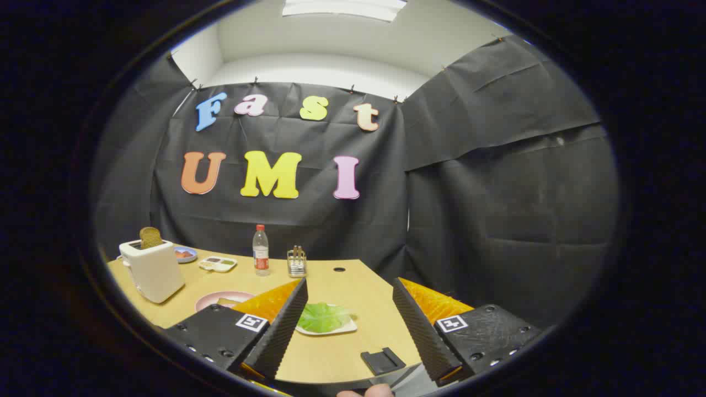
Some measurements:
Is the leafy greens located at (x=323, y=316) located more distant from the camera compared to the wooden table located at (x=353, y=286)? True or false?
False
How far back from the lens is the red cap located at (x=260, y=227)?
22.9 in
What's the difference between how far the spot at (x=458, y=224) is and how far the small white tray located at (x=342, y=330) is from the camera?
18.4 in
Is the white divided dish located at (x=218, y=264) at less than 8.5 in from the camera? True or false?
False
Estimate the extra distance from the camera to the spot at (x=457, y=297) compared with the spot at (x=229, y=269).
4.0 in
